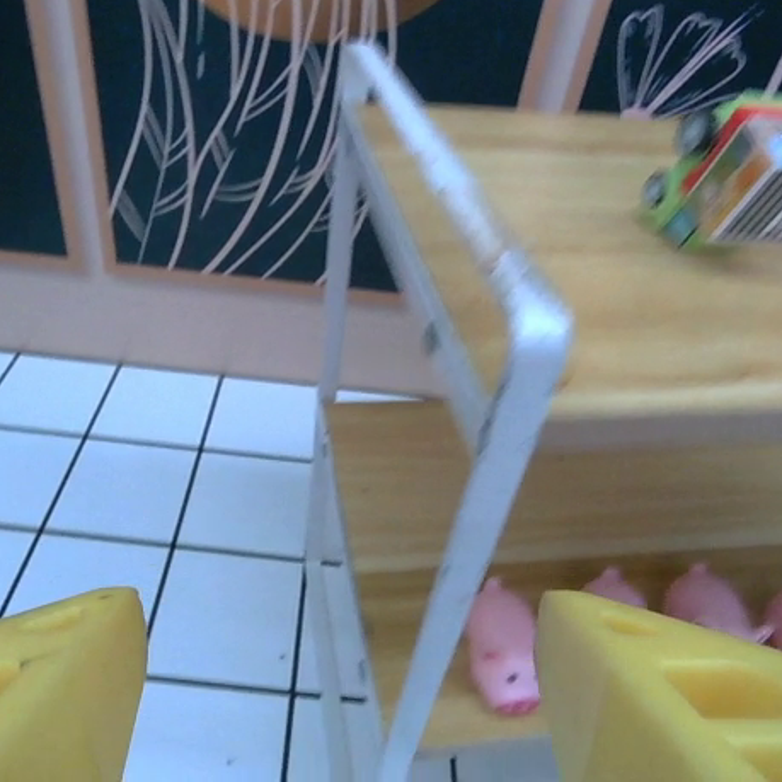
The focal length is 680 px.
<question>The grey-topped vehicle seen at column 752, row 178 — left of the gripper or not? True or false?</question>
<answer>false</answer>
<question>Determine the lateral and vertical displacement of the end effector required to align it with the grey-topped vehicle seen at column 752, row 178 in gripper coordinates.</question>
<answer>Right: 4.3 in and up: 1.6 in.</answer>
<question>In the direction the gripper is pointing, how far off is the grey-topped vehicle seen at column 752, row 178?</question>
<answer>Roughly 4.5 in.</answer>
